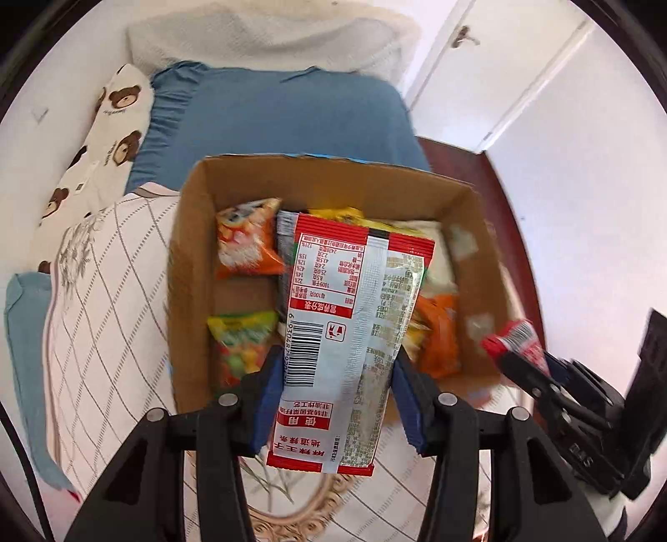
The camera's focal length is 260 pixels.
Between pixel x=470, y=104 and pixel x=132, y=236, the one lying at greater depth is pixel x=470, y=104.
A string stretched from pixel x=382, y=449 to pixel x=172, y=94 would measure 140.5 centimetres.
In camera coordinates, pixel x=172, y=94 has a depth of 74.4 centimetres.
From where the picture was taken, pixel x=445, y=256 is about 33.5 centimetres away.
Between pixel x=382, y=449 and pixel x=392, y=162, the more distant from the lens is pixel x=392, y=162.
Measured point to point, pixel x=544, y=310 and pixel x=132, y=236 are 206.4 centimetres apart.
